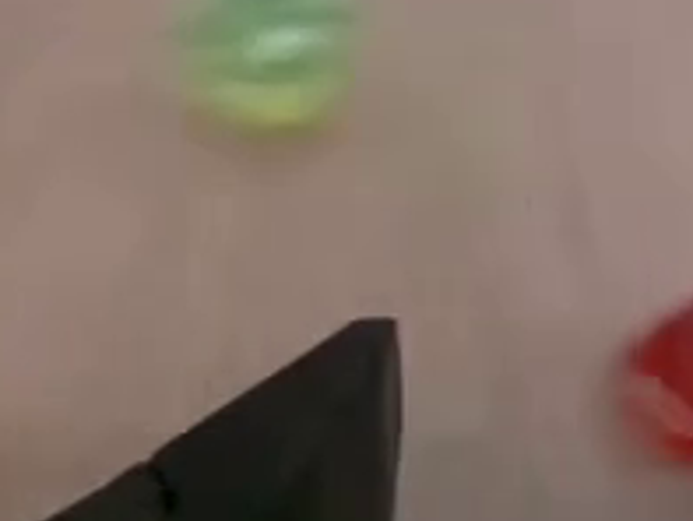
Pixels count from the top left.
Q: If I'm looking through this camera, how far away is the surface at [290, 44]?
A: Approx. 118 mm.
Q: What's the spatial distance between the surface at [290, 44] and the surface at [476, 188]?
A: Approx. 25 mm.
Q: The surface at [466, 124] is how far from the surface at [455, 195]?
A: Approx. 9 mm.
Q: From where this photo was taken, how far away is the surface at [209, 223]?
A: Approx. 121 mm.
